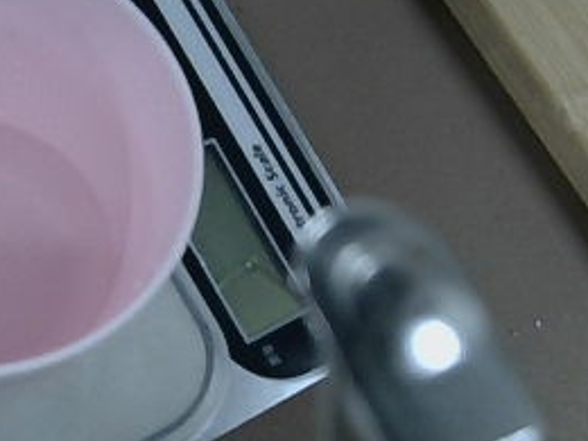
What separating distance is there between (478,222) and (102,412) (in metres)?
0.138

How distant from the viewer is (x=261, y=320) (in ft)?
0.904

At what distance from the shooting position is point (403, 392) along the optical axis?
0.123 meters

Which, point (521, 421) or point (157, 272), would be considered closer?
point (521, 421)

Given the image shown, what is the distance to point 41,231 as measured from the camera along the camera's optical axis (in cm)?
24.2

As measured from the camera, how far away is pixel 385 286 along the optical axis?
5.17 inches

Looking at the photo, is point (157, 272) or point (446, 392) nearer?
point (446, 392)

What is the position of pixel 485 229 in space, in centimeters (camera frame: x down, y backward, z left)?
(0.3, -32.4, -5.8)

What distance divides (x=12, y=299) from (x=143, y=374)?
35mm

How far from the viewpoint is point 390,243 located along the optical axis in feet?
0.452

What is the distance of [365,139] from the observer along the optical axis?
324 mm

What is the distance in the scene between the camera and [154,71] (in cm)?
18.3

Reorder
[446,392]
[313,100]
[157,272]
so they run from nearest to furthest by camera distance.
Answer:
[446,392] < [157,272] < [313,100]

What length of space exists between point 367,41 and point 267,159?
0.215 ft

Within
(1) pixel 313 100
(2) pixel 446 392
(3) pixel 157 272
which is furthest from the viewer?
(1) pixel 313 100

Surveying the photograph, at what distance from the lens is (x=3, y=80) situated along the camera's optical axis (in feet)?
0.700

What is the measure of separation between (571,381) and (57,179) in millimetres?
168

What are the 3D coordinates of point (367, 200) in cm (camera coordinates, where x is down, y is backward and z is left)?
(-0.6, -31.7, -2.2)

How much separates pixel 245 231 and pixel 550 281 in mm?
102

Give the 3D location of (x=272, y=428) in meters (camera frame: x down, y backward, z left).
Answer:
(0.058, -0.288, 0.006)

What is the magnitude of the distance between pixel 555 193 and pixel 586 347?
49 mm

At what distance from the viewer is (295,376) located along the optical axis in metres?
0.273
